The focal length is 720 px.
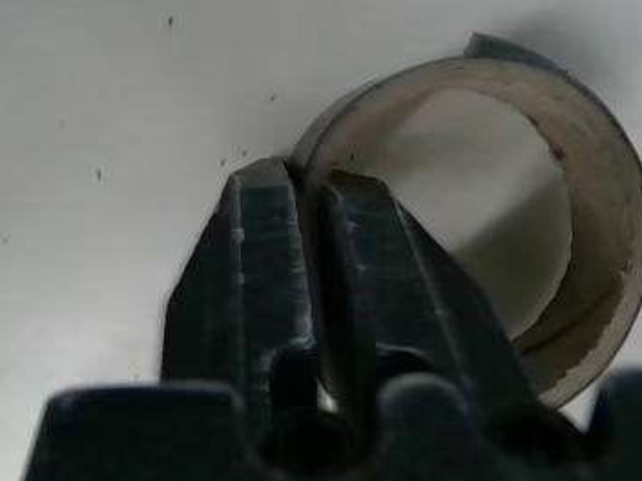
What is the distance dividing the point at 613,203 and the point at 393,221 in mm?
34

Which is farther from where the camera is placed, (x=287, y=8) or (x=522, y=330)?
(x=522, y=330)

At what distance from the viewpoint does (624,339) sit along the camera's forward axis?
115 mm

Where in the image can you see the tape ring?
[582, 214]

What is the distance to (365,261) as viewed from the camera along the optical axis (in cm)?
9.0

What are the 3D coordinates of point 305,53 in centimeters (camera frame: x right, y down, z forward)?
(-0.2, -2.7, 10.2)

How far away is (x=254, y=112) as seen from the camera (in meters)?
0.101

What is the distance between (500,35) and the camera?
0.343 feet

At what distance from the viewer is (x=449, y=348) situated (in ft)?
0.228

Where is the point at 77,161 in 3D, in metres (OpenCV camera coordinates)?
(-0.036, -0.012, 0.103)

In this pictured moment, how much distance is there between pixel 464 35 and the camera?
0.104m

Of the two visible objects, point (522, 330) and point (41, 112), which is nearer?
point (41, 112)

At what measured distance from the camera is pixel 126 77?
101 mm

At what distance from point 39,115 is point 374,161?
0.053 meters

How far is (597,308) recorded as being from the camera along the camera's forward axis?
11.5 cm

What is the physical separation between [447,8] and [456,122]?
0.022 metres

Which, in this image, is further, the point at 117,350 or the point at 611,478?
the point at 117,350
